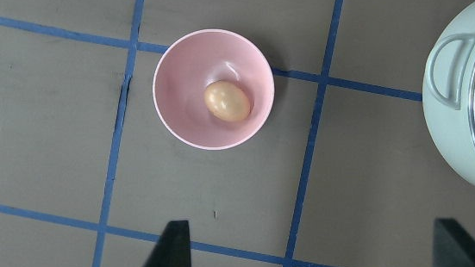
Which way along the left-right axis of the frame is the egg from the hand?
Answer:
Left
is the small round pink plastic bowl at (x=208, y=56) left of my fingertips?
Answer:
Yes
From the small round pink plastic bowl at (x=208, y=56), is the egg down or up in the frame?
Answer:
Down
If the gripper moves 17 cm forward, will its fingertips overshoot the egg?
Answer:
No
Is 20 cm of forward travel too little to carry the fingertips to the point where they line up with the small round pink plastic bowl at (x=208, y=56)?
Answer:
Yes
